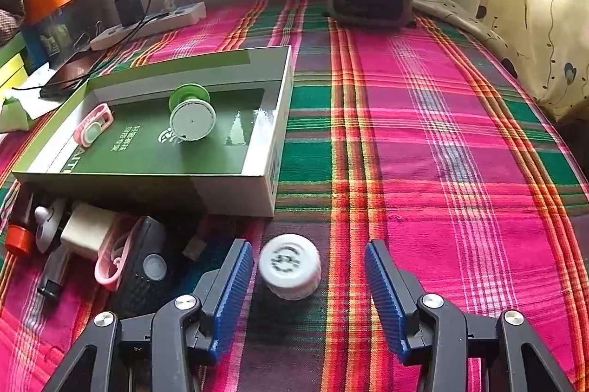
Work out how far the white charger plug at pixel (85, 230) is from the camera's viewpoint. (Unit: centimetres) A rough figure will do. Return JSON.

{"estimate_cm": 13}

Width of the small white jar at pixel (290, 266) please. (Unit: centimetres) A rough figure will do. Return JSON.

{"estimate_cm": 3}

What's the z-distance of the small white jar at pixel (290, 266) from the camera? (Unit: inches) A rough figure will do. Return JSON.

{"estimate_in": 5}

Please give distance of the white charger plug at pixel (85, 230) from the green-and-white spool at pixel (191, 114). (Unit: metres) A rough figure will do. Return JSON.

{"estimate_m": 0.11}

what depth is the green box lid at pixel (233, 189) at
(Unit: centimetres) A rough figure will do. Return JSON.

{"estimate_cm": 14}

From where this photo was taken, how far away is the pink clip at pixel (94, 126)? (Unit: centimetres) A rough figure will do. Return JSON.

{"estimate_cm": 22}

